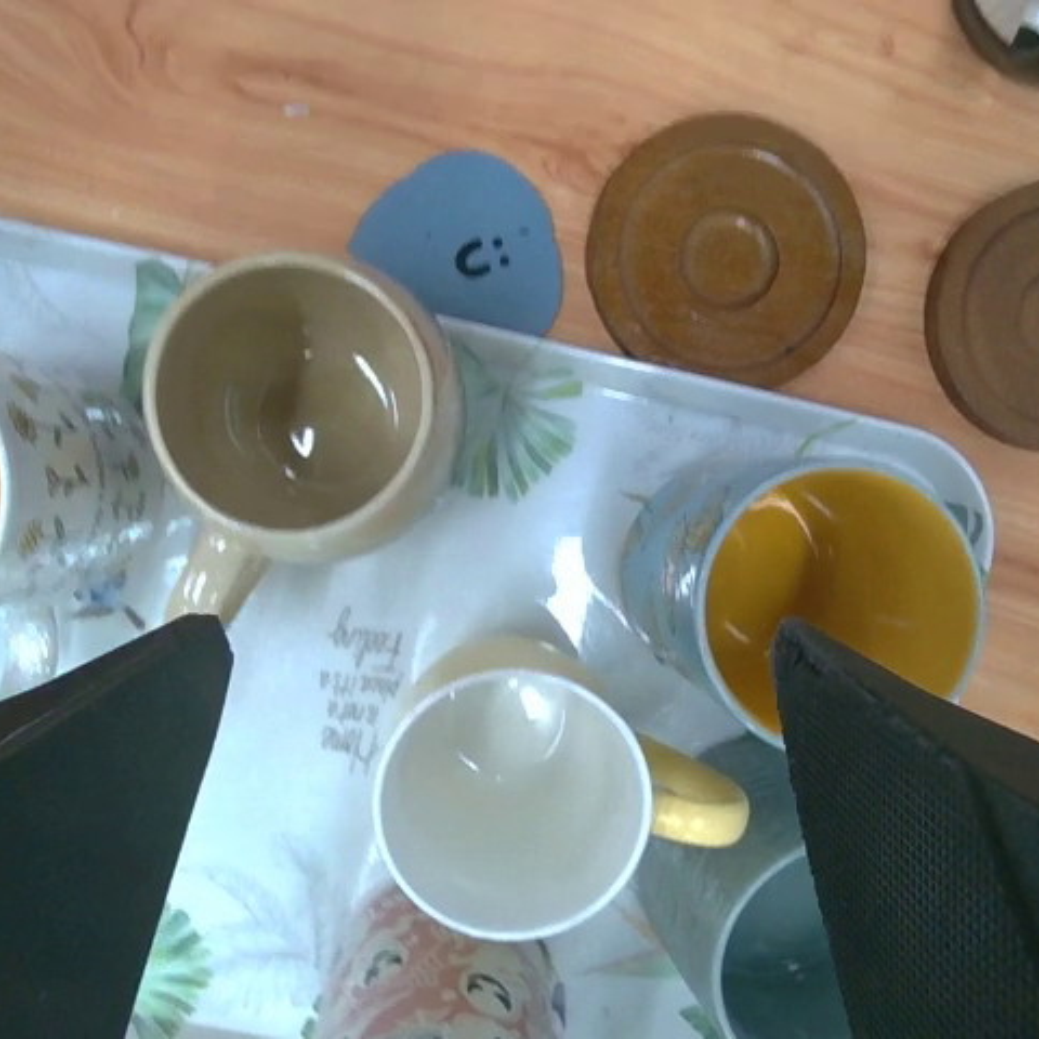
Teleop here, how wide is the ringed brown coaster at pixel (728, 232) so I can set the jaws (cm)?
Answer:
Somewhere near 10.9 cm.
